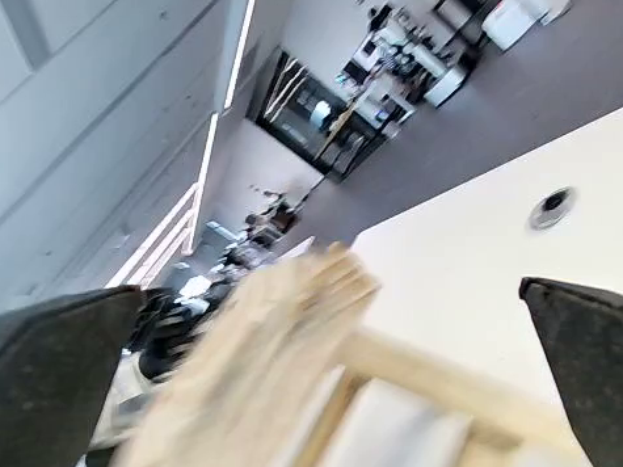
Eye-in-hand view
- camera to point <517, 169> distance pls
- That's 52.9 centimetres.
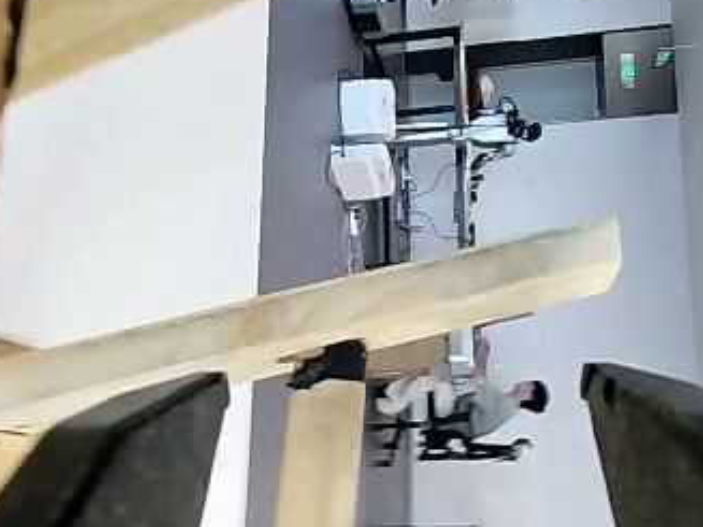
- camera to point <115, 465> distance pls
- That's 6.8 centimetres.
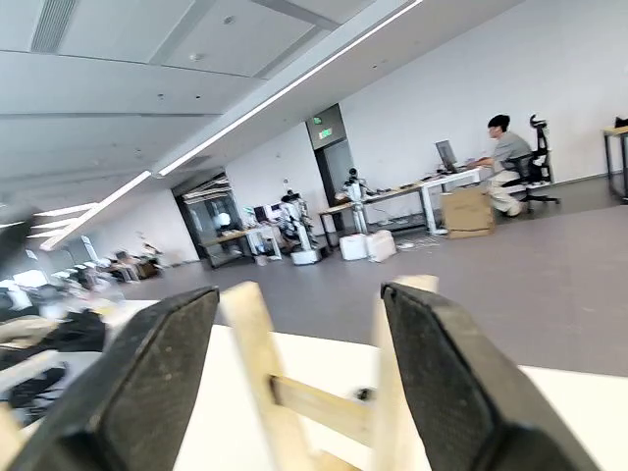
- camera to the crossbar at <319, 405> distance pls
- That's 19.9 centimetres.
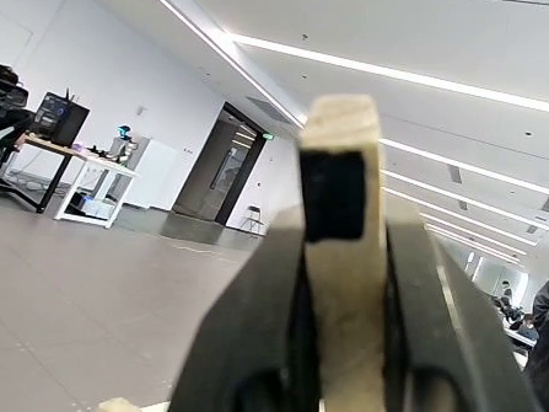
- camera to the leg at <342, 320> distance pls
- That's 7.2 centimetres.
